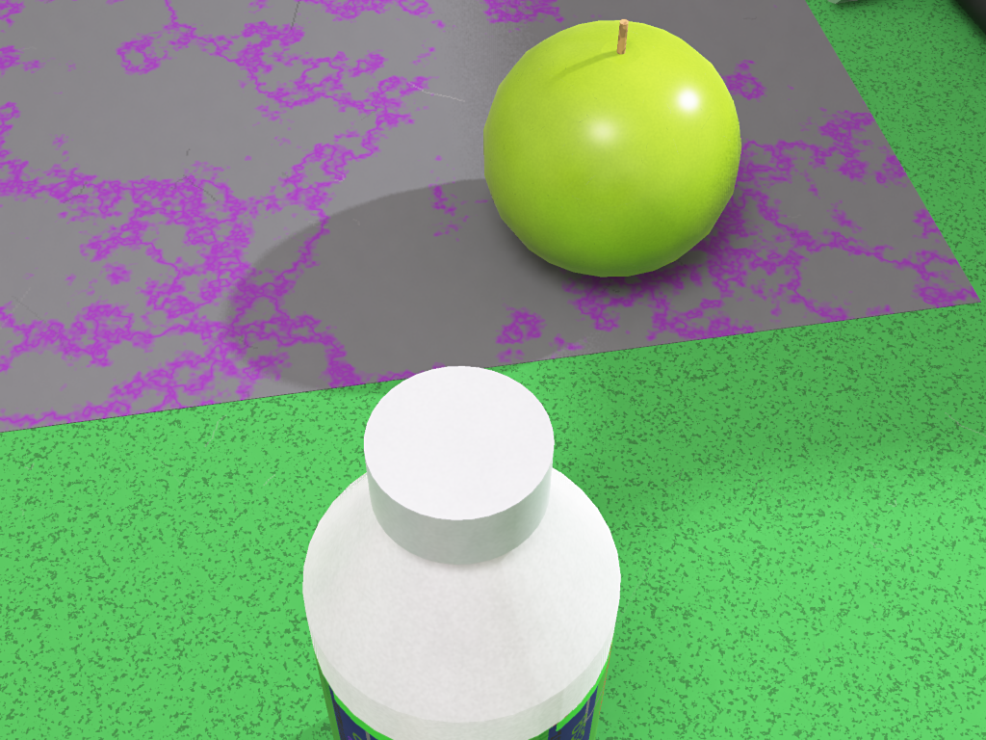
Query: What depth would a depth sensor at the camera report for the bottle at x=461, y=574? Tell me briefly.
Result: Around 20 cm.
Query: What depth does the camera see point x=434, y=432 at? Tell me briefly.
Result: I'd estimate 20 cm.
Query: Distance from point x=555, y=25 to the bottle at x=461, y=574? Tell me briefly.
Result: Best guess: 34 cm.
